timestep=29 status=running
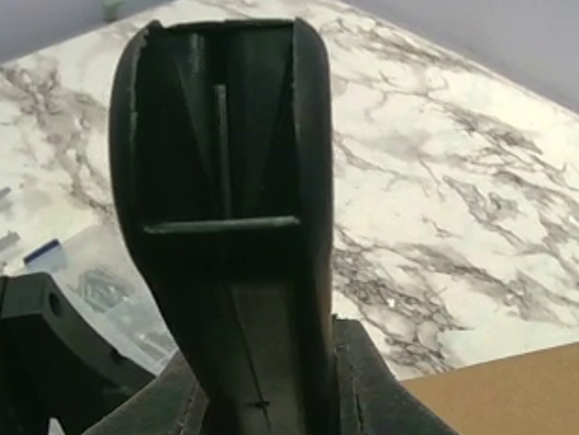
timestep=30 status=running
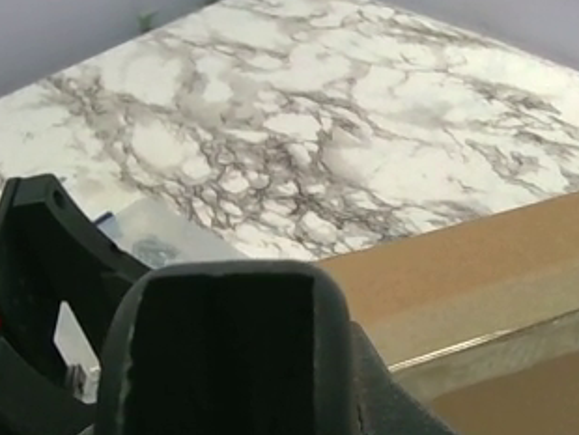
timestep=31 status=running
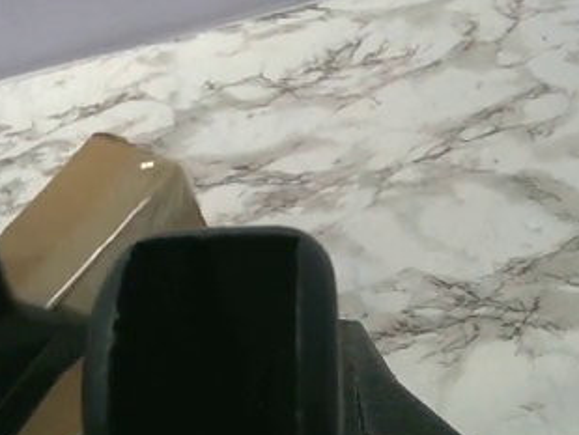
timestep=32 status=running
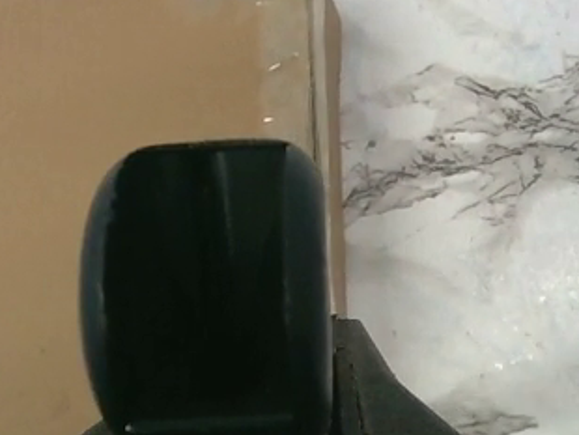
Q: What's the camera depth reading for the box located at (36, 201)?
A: 0.307 metres
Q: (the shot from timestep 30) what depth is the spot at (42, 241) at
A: 0.275 metres
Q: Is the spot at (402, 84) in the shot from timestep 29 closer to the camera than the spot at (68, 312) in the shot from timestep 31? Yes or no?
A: no
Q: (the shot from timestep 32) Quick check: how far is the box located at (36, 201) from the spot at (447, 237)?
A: 0.176 metres
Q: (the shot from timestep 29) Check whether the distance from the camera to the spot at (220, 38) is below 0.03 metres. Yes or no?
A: no
